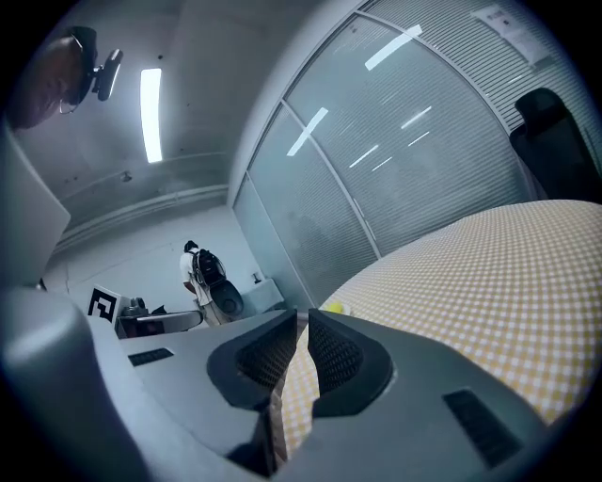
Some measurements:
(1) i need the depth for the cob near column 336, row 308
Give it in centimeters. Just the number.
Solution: 43.5
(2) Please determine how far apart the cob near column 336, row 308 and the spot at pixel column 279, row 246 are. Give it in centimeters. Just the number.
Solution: 147.6
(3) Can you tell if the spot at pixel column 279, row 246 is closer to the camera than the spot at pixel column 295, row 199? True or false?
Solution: false
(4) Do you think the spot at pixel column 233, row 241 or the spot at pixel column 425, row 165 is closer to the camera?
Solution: spot at pixel column 425, row 165
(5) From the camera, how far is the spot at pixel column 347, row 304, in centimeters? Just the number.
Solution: 46.3
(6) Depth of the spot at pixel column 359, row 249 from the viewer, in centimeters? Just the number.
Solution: 107.8
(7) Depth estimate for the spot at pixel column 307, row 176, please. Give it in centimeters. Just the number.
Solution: 119.7
